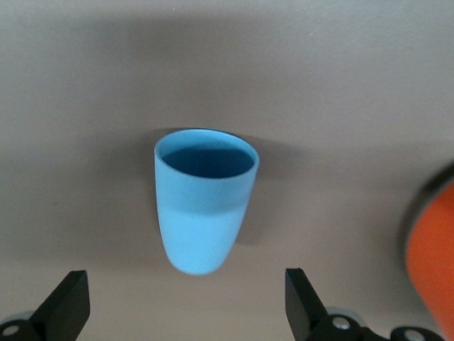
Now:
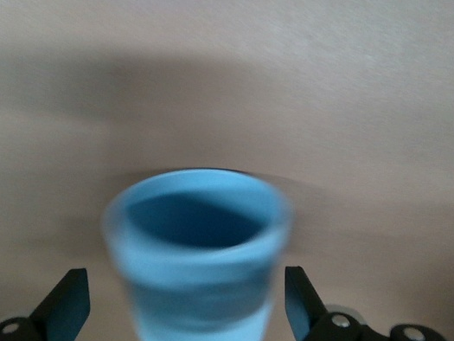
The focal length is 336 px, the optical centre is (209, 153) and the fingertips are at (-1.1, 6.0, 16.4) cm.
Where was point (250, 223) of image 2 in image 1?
[233, 171]
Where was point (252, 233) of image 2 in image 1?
[233, 175]
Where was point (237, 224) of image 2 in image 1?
[224, 171]
